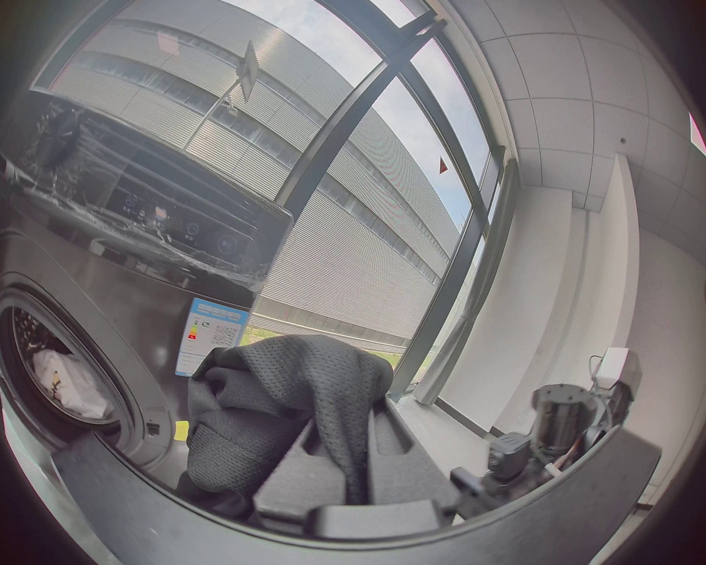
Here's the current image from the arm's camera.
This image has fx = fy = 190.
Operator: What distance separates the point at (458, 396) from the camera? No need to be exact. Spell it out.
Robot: one hundred sixty-eight centimetres
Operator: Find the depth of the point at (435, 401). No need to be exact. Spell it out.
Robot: one hundred seventy-nine centimetres
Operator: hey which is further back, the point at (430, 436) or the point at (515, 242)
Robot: the point at (515, 242)
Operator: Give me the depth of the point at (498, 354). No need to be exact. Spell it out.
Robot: one hundred fifty-eight centimetres
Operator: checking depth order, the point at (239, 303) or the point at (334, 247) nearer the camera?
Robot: the point at (239, 303)
